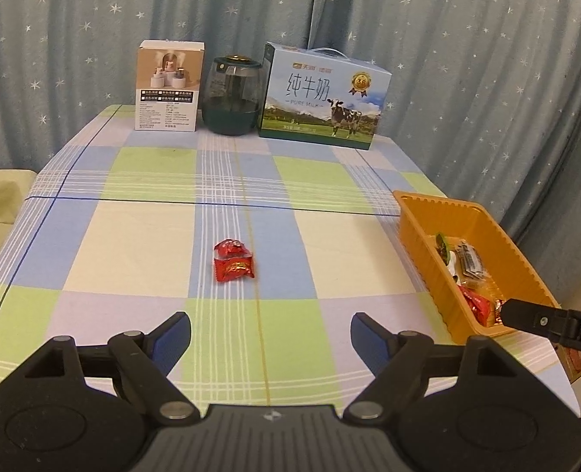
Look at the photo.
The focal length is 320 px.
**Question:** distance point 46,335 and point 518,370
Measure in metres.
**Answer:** Point 46,335 and point 518,370 sit about 0.362 metres from each other.

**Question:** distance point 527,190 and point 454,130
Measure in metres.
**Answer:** Point 527,190 and point 454,130 sit about 0.549 metres from each other.

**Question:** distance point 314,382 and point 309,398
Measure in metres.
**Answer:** Point 314,382 and point 309,398 sit about 0.019 metres from each other.

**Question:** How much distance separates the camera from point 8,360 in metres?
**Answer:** Along the camera's viewing axis, point 8,360 is 0.209 metres out.

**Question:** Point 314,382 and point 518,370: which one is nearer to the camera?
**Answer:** Of point 314,382 and point 518,370, the camera is closer to point 518,370.

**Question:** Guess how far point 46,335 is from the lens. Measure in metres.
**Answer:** Seen from the camera, point 46,335 lies at a depth of 0.247 metres.

